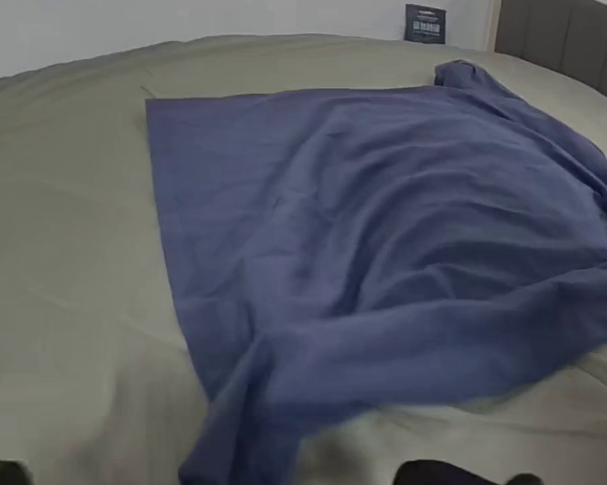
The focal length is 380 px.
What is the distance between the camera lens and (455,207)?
28.6cm

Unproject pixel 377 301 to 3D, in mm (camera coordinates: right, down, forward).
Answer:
(42, 31, 207)

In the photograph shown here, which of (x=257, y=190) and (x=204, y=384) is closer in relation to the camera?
(x=204, y=384)

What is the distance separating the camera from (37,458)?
118mm

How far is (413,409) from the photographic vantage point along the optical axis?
0.166 meters

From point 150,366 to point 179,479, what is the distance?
5.9 centimetres

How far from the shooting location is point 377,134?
0.379m

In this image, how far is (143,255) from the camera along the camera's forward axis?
221mm

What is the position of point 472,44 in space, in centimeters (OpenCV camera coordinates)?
(68.3, -75.9, 128.6)

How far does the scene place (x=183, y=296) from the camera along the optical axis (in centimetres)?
19.9

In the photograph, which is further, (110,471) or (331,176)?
(331,176)

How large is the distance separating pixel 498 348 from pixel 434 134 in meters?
0.274

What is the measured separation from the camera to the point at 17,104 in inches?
19.31

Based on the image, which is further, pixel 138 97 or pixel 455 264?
pixel 138 97

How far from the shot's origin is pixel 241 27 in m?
1.003

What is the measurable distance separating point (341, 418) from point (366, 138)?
280mm

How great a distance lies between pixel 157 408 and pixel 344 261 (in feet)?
0.441

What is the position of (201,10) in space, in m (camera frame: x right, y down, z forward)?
(-0.248, -0.666, 0.931)

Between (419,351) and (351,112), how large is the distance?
314mm

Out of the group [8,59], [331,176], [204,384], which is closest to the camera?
[204,384]

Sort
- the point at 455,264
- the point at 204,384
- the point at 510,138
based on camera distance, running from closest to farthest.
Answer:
the point at 204,384 → the point at 455,264 → the point at 510,138

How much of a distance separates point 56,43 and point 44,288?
1.002 meters

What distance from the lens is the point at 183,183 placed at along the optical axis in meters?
0.283
